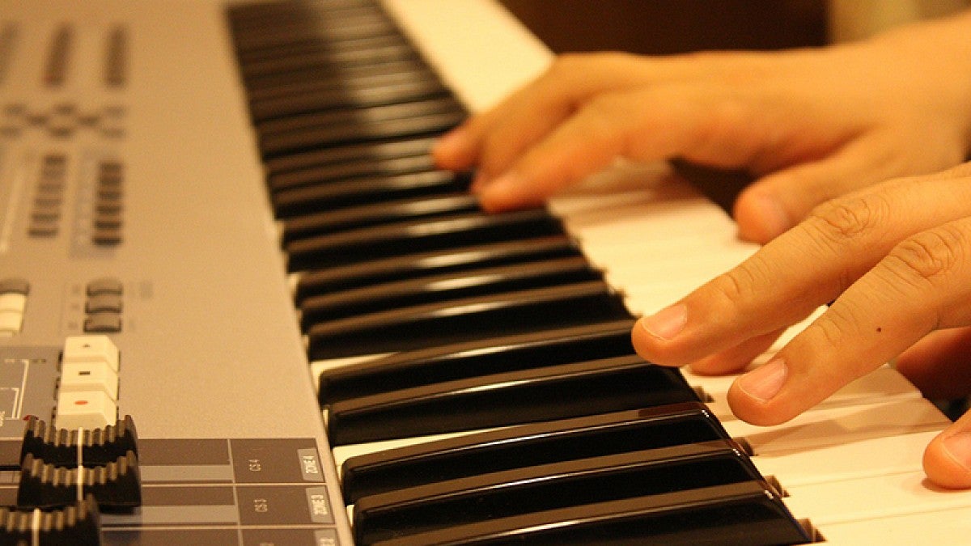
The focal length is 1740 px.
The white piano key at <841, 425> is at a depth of 0.395 meters.
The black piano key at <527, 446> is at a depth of 0.393 meters.
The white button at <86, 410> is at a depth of 0.398 meters.
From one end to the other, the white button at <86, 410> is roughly 0.014 meters.
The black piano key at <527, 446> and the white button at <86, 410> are 0.102 meters apart.
